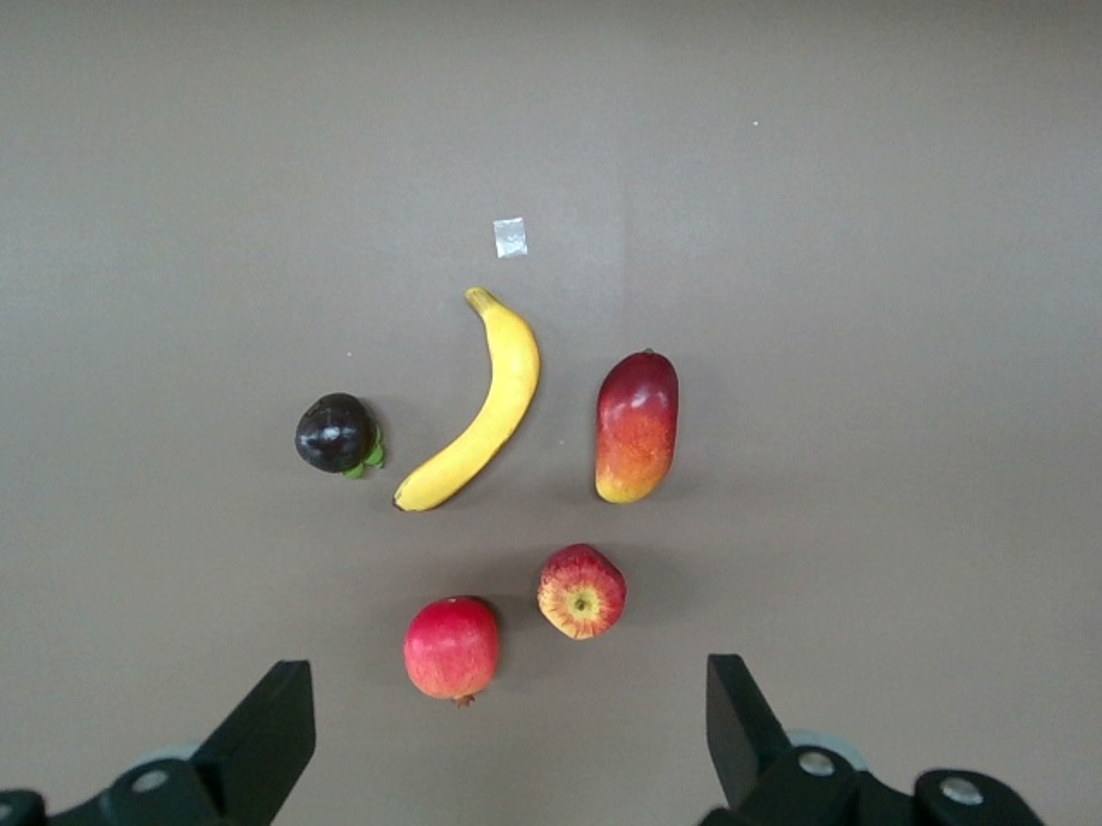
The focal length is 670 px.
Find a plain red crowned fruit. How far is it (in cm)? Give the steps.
Position in the image: (450, 649)
Opposite edges: (435, 698), (469, 597)
Apparent size = √((469 - 435)² + (698 - 597)²) = 107 px
Physical size ≈ 8.1 cm
Depth = focal length × physical size / apparent size = 670 × 8.1 / 107 = 50.7 cm
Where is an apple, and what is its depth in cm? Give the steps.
Position in the image: (582, 589)
Opposite edges: (547, 559), (612, 623)
Apparent size = √((612 - 547)² + (623 - 559)²) = 91 px
Physical size ≈ 7.0 cm
Depth = focal length × physical size / apparent size = 670 × 7.0 / 91 = 51.5 cm
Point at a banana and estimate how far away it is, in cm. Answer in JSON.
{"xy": [438, 480], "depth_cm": 53.0}
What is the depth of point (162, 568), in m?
0.58
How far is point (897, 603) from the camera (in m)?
0.57
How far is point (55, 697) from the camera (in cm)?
59.1
